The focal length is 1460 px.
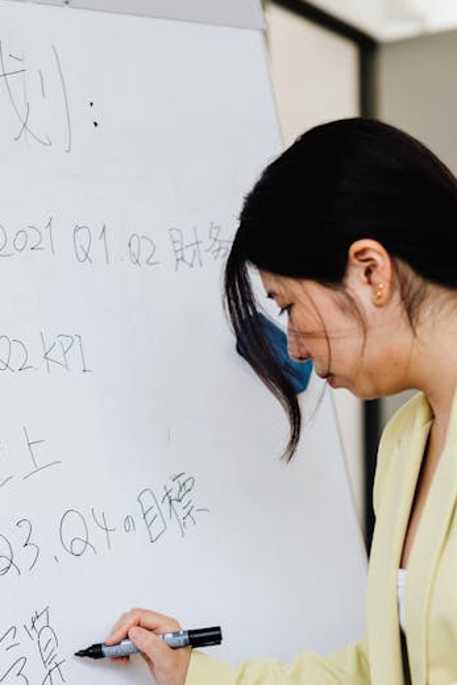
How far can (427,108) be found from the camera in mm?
3594

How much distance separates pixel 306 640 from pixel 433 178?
669 millimetres

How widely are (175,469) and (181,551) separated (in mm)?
94

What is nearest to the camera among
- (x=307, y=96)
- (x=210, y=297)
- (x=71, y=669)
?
(x=71, y=669)

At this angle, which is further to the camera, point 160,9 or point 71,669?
point 160,9

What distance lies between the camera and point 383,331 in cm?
131

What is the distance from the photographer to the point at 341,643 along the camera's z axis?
5.76 feet

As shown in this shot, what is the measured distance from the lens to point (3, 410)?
1.50 metres

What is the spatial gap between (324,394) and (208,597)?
1.07 feet

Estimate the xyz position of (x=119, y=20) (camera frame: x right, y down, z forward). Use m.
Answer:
(-0.13, -0.38, 1.73)

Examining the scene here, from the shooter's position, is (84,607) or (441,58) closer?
(84,607)

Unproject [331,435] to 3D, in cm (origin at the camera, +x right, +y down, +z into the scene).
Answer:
(13, 12, 184)

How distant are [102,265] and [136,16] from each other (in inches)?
12.6

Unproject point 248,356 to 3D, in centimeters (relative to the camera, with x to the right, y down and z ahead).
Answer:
(2, 2, 172)

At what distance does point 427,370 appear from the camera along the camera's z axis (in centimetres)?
133

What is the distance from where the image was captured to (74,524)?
5.00ft

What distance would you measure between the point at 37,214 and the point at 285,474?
44cm

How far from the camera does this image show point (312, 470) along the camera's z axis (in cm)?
180

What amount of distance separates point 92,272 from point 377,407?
2181 mm

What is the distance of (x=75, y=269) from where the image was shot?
161 centimetres

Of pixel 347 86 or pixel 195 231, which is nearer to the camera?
pixel 195 231

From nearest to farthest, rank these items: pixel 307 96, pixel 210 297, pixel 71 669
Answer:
pixel 71 669 → pixel 210 297 → pixel 307 96

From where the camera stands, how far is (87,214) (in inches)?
64.7
